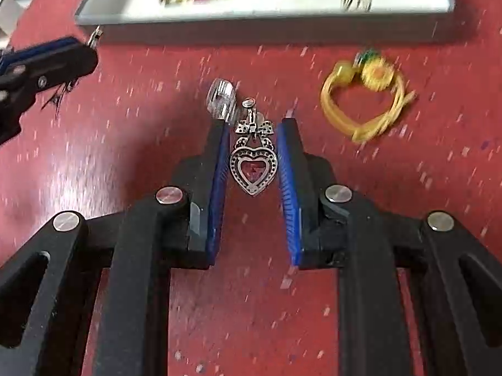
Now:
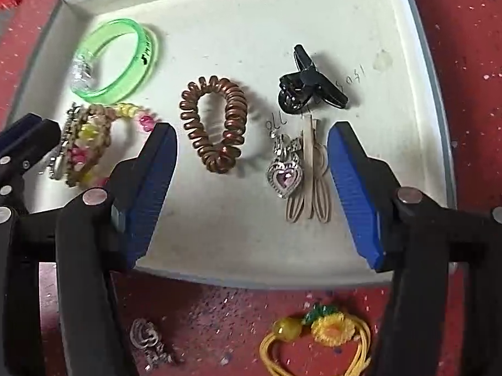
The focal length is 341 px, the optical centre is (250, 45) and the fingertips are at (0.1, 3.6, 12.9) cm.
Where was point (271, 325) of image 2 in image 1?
[331, 67]
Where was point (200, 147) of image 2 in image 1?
out of view
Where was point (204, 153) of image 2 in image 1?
out of view
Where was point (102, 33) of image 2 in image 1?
out of view
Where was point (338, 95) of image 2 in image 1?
out of view
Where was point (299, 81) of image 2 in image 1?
out of view
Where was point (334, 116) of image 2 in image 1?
out of view
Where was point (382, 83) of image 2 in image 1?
out of view
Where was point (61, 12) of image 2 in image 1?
out of view
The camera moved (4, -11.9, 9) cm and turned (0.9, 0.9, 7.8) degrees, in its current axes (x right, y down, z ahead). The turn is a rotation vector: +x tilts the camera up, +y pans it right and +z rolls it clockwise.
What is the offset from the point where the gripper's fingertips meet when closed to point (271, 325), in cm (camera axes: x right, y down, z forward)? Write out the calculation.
In image 1: (331, 67)
Lens distortion: too large to triangulate
Estimated depth ≈ 12.5 cm
Right of the camera ≈ 1.1 cm
Down from the camera ≈ 13.7 cm
From the fingertips = (right, down, depth) - fingertips = (1.1, 13.7, 12.5) - (0.1, 3.6, 12.9) = (1.0, 10.1, -0.4) cm
Between the fingers? no
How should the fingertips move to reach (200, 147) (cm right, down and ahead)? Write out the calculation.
In image 1: out of view, so can't triangulate
Estimated depth ≈ 18.3 cm
Right of the camera ≈ -2.8 cm
Down from the camera ≈ 5.7 cm
From the fingertips = (right, down, depth) - fingertips = (-2.8, 5.7, 18.3) - (0.1, 3.6, 12.9) = (-2.9, 2.1, 5.4) cm
Between the fingers? no
